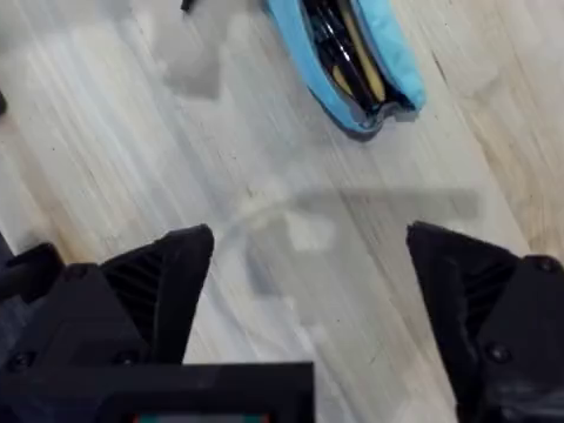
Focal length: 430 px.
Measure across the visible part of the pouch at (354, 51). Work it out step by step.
Real span: about 8.0 cm
Opposite edges: (301, 76), (400, 30)
Apparent span = sqrt((400 - 301)^2 + (76 - 30)^2) = 109 px
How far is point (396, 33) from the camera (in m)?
0.316
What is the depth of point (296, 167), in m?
0.407
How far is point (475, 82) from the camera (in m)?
0.394
